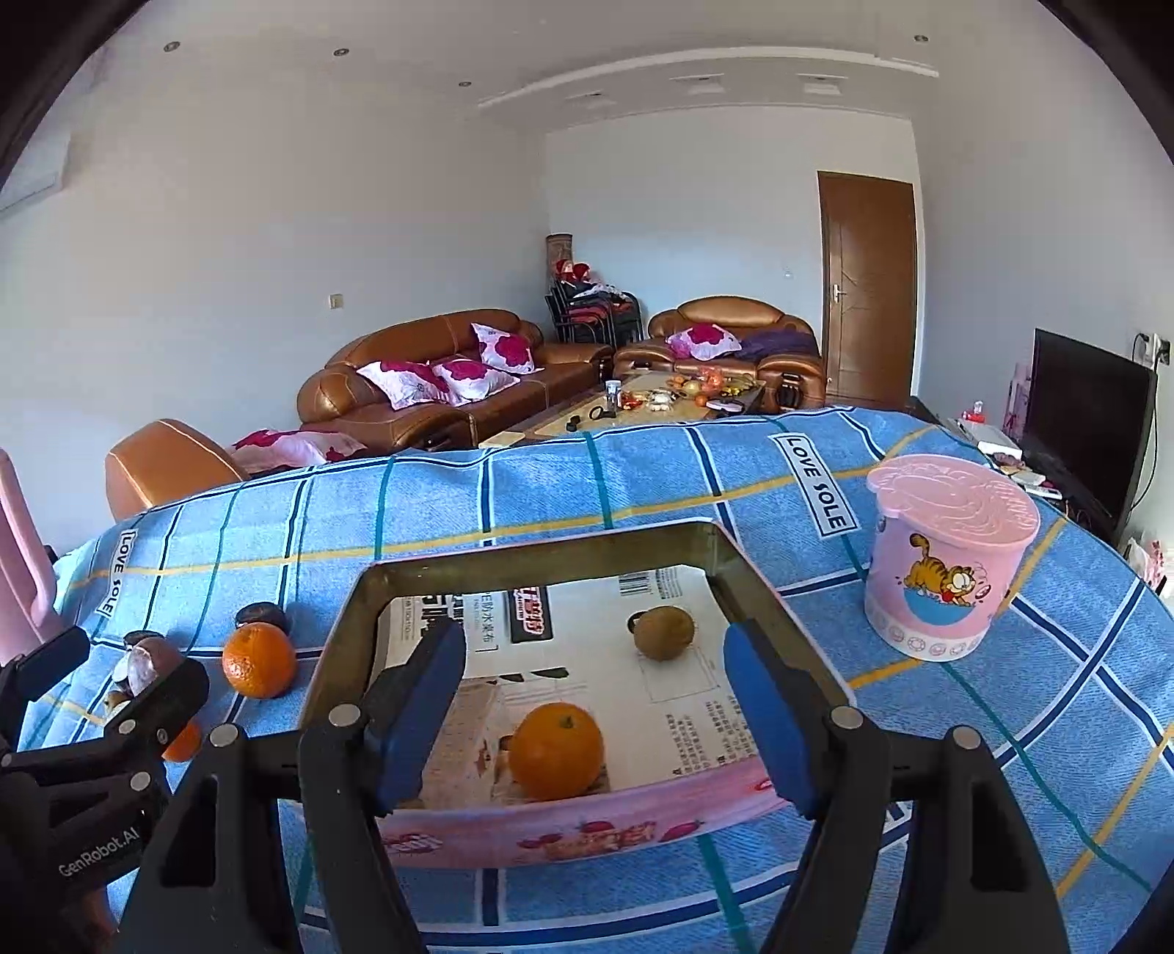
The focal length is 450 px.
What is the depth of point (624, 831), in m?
0.117
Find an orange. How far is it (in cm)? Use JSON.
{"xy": [556, 749], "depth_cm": 13.8}
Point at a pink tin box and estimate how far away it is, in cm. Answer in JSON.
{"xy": [529, 558], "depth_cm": 24.6}
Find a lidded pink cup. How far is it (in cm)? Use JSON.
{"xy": [947, 558], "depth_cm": 15.8}
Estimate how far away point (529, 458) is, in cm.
32.1
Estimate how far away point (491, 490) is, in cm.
30.1
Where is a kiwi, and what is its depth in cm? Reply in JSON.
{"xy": [665, 632], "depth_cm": 20.6}
